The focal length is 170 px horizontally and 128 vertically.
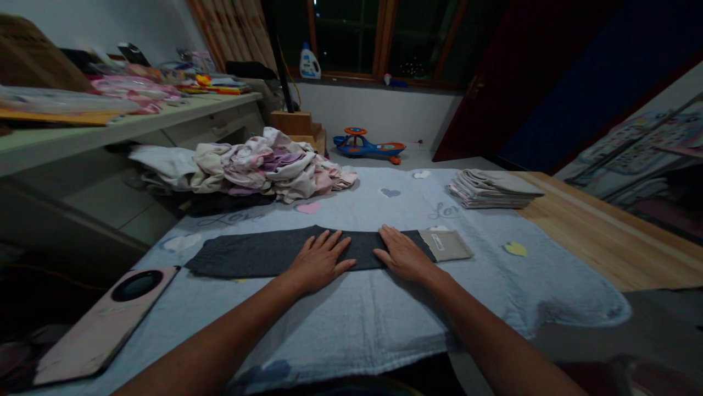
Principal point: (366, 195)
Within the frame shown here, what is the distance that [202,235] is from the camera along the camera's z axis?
39.6 centimetres

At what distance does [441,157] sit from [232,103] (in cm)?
188.3

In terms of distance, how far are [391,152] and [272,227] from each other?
1744 mm

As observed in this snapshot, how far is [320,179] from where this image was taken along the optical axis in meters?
0.538

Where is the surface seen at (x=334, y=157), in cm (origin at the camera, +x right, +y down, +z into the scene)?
(-40.5, -64.0, 218.9)

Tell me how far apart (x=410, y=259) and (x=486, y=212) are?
13.80 inches

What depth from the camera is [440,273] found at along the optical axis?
0.967 ft

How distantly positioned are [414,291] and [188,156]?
61.4 centimetres

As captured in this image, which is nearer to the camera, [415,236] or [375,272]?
[375,272]

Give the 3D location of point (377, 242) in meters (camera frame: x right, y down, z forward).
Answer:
(0.026, 0.148, 0.401)

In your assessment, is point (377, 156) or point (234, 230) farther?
point (377, 156)

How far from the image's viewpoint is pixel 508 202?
510mm

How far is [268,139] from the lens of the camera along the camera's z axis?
18.22 inches

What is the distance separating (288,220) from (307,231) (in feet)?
0.247

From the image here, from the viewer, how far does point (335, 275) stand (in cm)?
31.4

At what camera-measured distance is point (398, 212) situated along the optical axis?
520 mm

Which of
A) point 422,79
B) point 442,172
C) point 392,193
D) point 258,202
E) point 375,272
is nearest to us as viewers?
point 375,272

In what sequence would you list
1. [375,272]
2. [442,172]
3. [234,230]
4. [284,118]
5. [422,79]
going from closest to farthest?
[375,272] < [234,230] < [442,172] < [284,118] < [422,79]

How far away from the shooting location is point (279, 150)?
568mm

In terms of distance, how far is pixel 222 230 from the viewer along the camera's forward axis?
41.5 cm

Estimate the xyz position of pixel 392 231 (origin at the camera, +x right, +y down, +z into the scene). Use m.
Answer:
(0.062, 0.115, 0.407)

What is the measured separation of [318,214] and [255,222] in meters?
0.158

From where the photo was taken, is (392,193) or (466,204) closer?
(466,204)
